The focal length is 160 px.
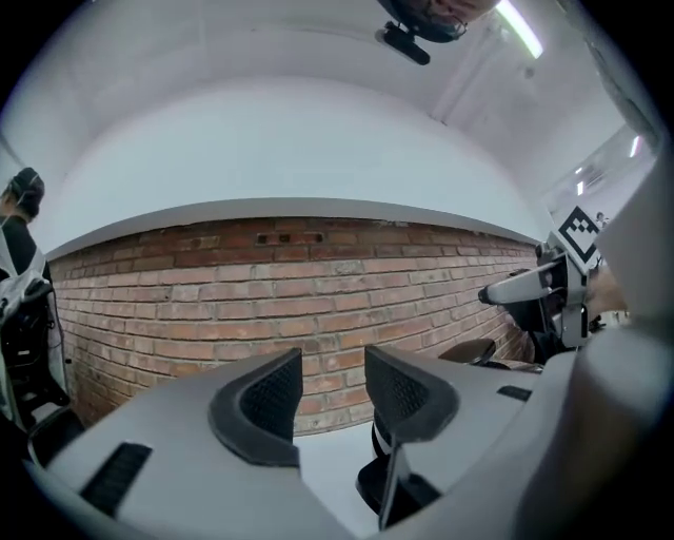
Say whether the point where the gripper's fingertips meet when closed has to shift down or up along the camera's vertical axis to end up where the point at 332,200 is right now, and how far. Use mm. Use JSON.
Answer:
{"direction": "up", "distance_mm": 258}

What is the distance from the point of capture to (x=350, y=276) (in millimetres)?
525

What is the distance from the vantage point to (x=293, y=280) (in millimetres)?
487

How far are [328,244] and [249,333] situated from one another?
378 millimetres

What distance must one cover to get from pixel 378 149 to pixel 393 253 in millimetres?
454

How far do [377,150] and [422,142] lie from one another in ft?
1.34

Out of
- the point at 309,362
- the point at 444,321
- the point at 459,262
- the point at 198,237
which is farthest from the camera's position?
the point at 459,262

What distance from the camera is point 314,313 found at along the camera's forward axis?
46.3 cm

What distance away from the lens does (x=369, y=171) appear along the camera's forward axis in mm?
520

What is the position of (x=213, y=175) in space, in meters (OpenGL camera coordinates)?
(-0.379, 0.298, -0.396)

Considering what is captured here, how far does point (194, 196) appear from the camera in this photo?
0.36 m

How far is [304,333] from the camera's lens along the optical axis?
438mm

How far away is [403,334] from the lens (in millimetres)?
492

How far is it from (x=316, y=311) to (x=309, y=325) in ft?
0.15

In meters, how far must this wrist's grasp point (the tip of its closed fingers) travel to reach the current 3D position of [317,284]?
0.39

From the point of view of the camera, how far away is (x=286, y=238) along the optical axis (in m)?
0.53

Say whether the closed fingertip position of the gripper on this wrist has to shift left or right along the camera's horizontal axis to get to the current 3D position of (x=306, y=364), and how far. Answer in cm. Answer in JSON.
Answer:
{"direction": "left", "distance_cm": 8.0}

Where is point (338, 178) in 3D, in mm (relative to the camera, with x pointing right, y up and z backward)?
(20, 292, -477)

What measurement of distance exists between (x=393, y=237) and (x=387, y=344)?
402 millimetres

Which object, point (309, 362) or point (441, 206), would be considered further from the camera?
point (441, 206)

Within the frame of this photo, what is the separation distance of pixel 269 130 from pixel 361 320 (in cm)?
81.8

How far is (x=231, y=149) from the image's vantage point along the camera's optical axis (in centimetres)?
44.5

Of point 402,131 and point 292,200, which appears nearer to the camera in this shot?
point 292,200

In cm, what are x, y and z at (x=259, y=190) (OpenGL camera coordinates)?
(-20.8, 22.5, -40.8)

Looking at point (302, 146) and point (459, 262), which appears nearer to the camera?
point (302, 146)

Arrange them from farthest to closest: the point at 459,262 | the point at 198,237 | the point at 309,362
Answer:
1. the point at 459,262
2. the point at 198,237
3. the point at 309,362

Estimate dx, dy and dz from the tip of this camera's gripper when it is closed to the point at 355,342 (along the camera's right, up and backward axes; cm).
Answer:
(6.2, -16.8, -34.5)
